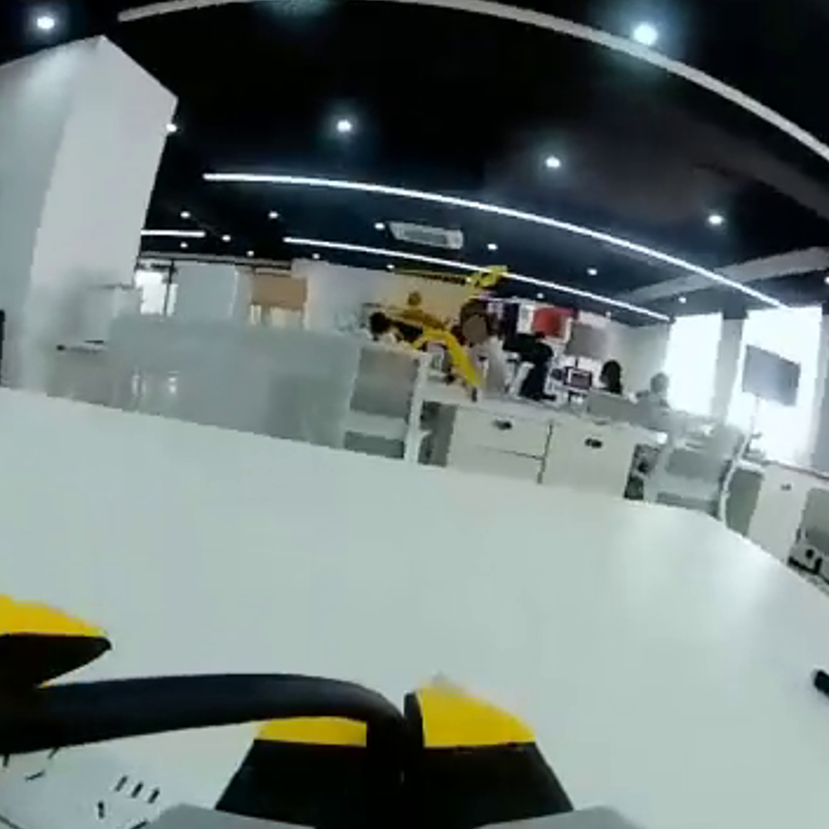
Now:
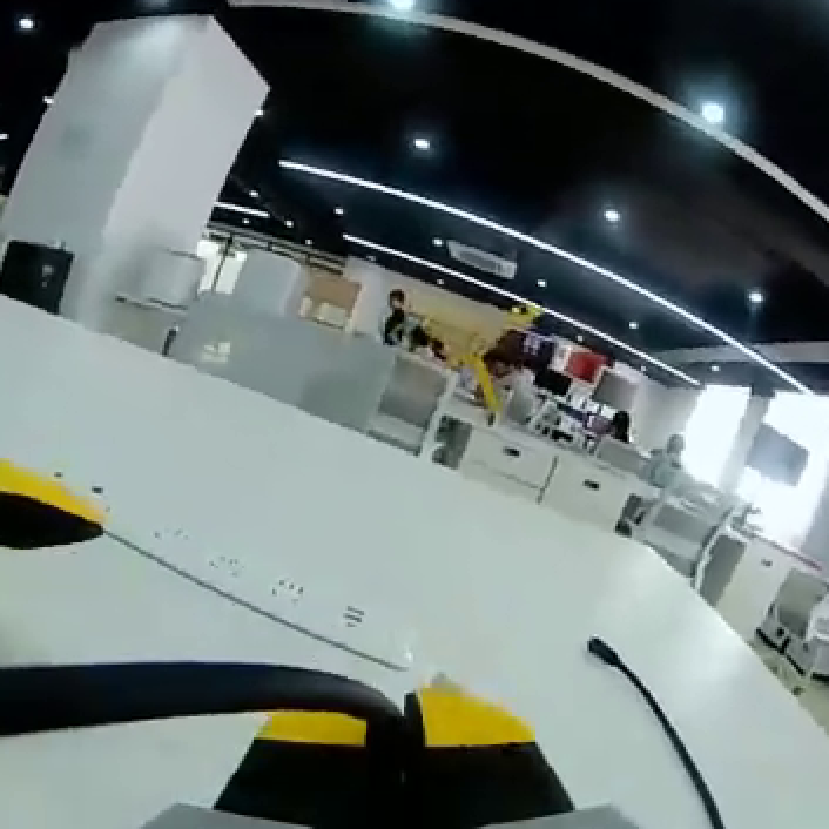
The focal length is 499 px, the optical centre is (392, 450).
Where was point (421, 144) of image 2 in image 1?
[345, 127]
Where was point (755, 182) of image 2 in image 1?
[698, 100]
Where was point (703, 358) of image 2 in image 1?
[669, 291]
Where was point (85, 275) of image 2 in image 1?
[20, 331]
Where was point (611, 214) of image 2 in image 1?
[552, 162]
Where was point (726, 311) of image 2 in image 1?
[687, 239]
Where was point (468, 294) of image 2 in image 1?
[420, 273]
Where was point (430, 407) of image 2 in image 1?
[407, 395]
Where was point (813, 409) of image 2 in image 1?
[790, 322]
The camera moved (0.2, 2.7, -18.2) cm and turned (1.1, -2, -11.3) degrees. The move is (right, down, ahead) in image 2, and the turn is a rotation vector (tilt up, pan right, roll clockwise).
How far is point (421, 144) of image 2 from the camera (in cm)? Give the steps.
In image 1: (345, 127)
Lens distortion: too large to triangulate
Depth ≈ 377.6 cm
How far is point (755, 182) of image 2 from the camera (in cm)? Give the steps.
In image 1: (698, 100)
Lens distortion: too large to triangulate
Depth ≈ 222.6 cm
